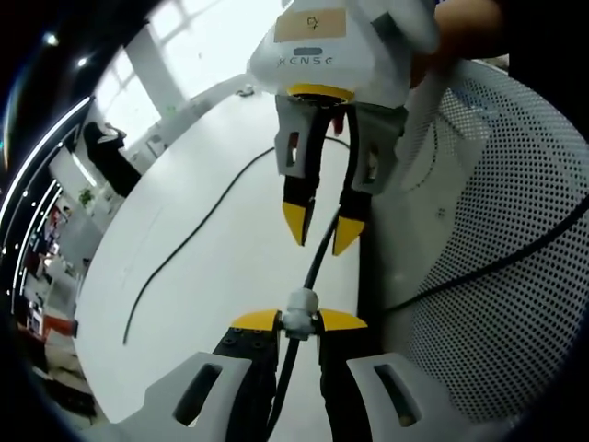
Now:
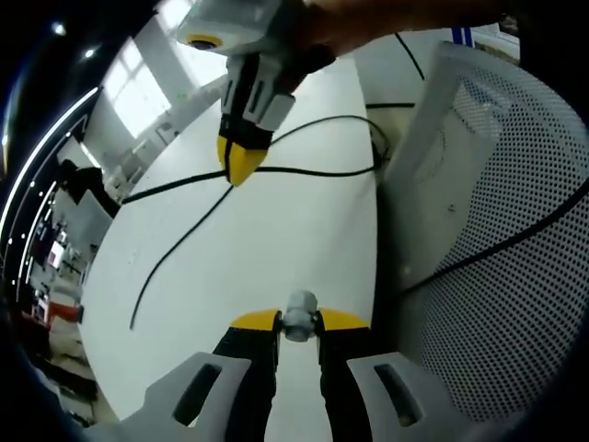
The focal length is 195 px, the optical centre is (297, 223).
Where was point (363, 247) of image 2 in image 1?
[348, 258]
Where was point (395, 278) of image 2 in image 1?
[379, 291]
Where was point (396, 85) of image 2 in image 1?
hidden
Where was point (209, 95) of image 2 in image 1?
[198, 108]
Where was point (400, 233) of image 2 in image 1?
[385, 243]
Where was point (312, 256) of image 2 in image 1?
[298, 269]
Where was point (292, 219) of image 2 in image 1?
[278, 233]
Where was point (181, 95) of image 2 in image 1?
[171, 107]
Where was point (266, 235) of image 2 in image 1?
[254, 249]
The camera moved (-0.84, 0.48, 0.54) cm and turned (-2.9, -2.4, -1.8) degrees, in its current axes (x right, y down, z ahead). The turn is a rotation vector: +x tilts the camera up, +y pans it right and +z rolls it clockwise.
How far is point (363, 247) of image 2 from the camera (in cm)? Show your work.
Match in image 1: (348, 258)
Lens distortion: small
With the camera's turn undone = (348, 258) rotated by (2.9, 2.4, 1.8) degrees = (355, 250)
Shift in x = 355 - 363 = -8 px, too small to triangulate
Depth ≈ 23.6 cm
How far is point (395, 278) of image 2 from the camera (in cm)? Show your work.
Match in image 1: (379, 291)
Lens distortion: too large to triangulate
Depth ≈ 20.2 cm
